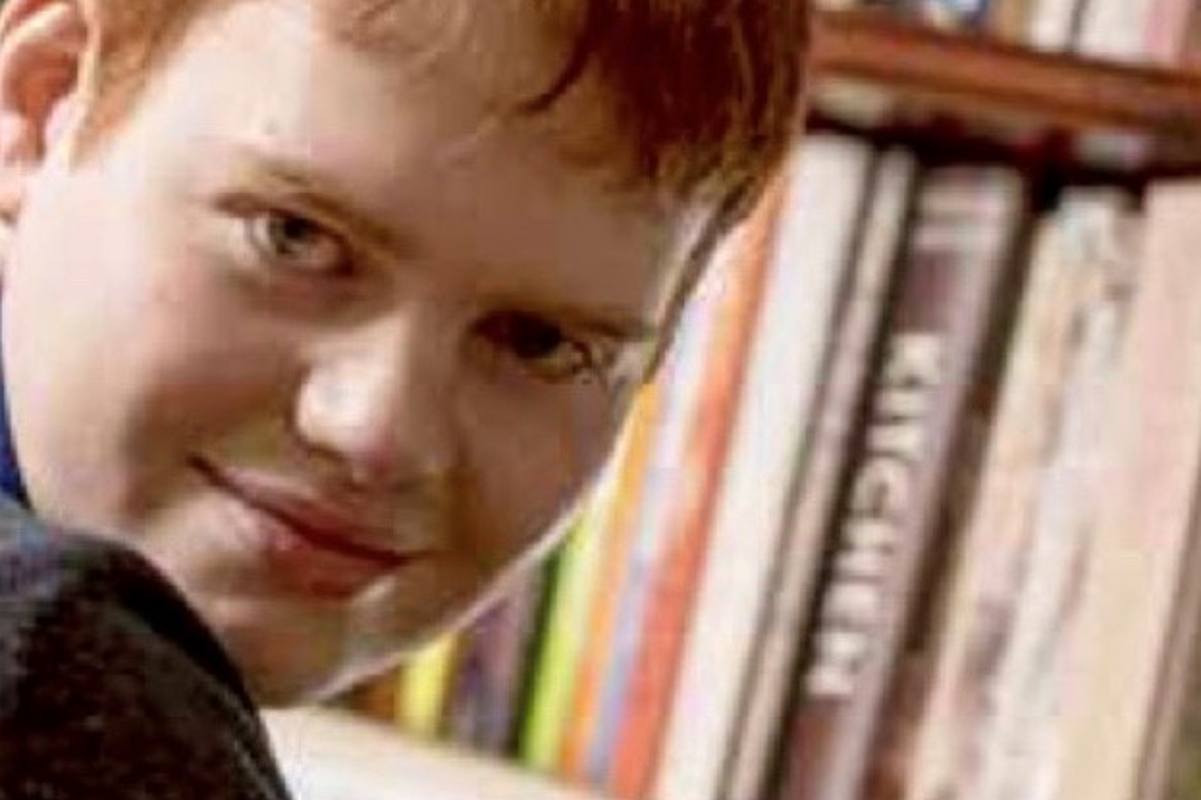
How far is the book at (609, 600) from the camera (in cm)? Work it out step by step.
Opposite edges: (652, 383), (567, 777)
Actual span: about 13.2 cm
Span in the image = sqrt((652 - 567)^2 + (777 - 383)^2) = 403 px
Focal length: about 7000 px
Depth = focal length * actual span / span in the image = 7000 * 13.2 / 403 = 229.3 cm
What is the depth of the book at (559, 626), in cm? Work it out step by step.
Opposite edges: (604, 485), (547, 772)
Actual span: about 9.6 cm
Span in the image = sqrt((604 - 547)^2 + (772 - 485)^2) = 293 px
Depth = focal length * actual span / span in the image = 7000 * 9.6 / 293 = 229.4 cm
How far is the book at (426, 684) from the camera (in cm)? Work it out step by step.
Opposite edges: (449, 631), (423, 736)
Actual span: about 3.6 cm
Span in the image = sqrt((449 - 423)^2 + (736 - 631)^2) = 108 px
Depth = focal length * actual span / span in the image = 7000 * 3.6 / 108 = 233.3 cm
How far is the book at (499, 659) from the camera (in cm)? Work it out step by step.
Opposite edges: (542, 563), (500, 755)
Actual span: about 6.5 cm
Span in the image = sqrt((542 - 500)^2 + (755 - 563)^2) = 197 px
Depth = focal length * actual span / span in the image = 7000 * 6.5 / 197 = 231.0 cm
